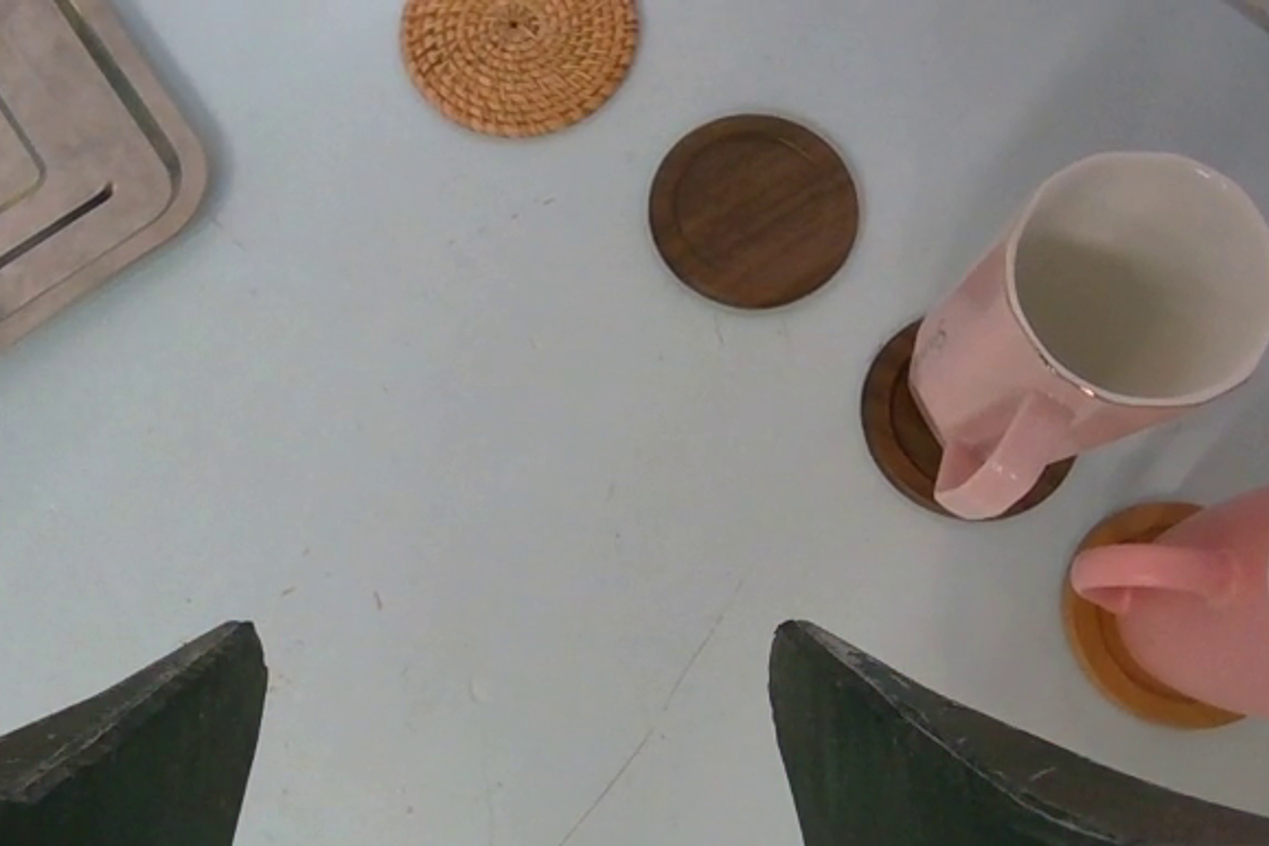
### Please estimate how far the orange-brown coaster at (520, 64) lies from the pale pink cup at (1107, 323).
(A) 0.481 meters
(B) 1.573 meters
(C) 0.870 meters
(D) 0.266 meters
(D)

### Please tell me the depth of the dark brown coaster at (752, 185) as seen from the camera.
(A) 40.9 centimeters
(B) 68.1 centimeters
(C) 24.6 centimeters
(A)

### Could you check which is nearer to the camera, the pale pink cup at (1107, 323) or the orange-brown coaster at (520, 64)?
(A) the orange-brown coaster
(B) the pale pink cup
(B)

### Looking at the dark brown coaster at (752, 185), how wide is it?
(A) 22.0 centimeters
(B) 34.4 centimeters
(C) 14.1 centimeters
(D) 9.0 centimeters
(D)

